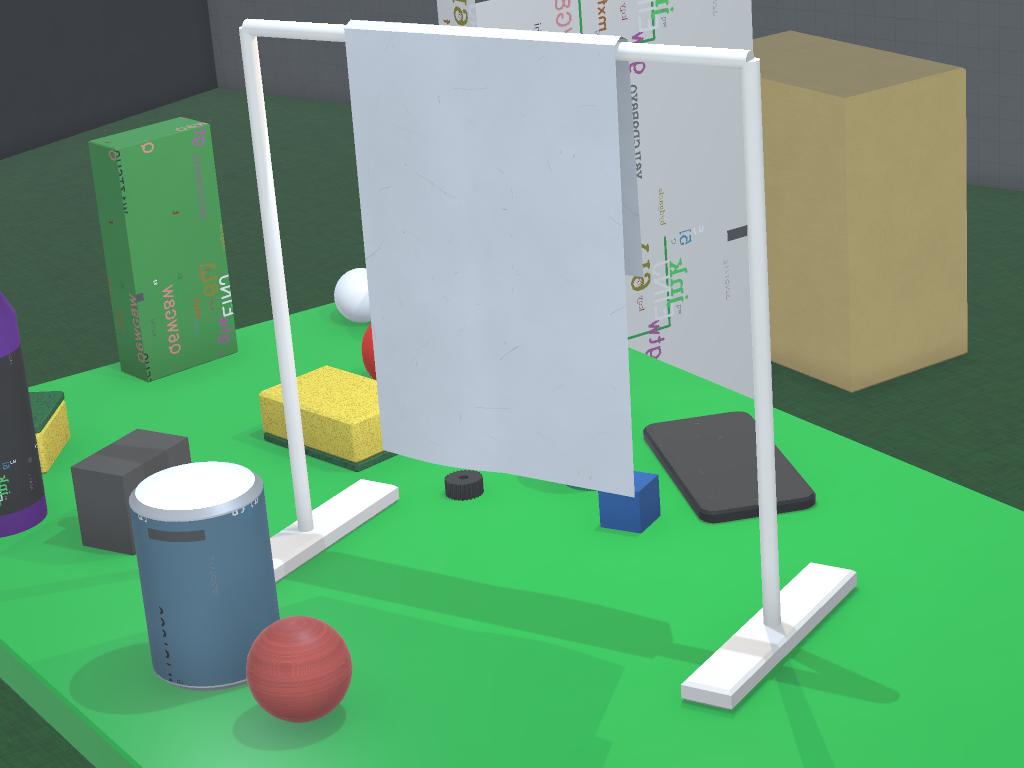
Figure out the depth difference between the box at (164, 247) and the closer cube at (631, 508)
(in meters)
Answer:
0.30
From where the camera stands, is the spot at pixel (216, 631) or the gear at (464, 485) closer?
Answer:
spot at pixel (216, 631)
What's the camera's distance to the phone at (723, 466) in meters?
Answer:
1.51
Checking: how far is the spot at pixel (646, 265) from the phone at (723, 466) in meters?
Answer:
1.50
Is the spot at pixel (646, 265) or is the spot at pixel (590, 172) the farther one from the camera?
Answer:
spot at pixel (646, 265)
I want to know how far the spot at pixel (100, 460) is from the camera. (in meters)
Answer:
1.48
what depth is the spot at pixel (45, 498) at
(in meters)
Answer:
1.54
